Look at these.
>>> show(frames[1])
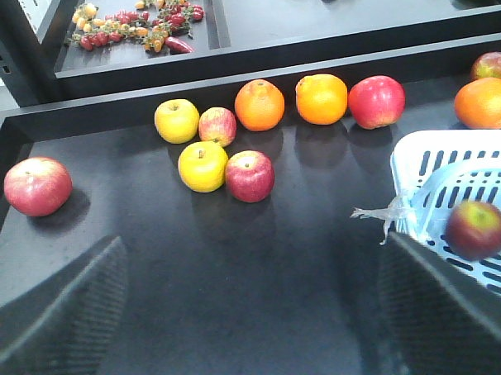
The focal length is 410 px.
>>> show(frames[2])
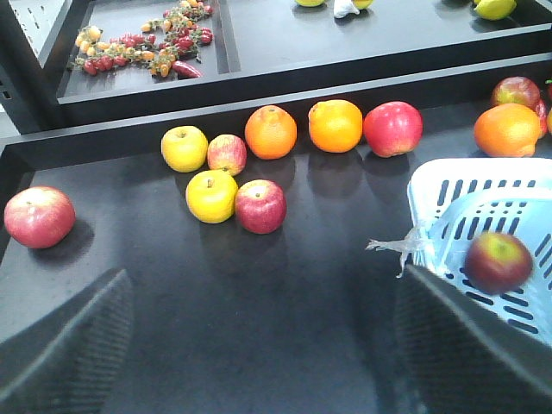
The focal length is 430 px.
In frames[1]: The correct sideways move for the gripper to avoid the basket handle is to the left.
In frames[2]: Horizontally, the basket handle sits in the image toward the right.
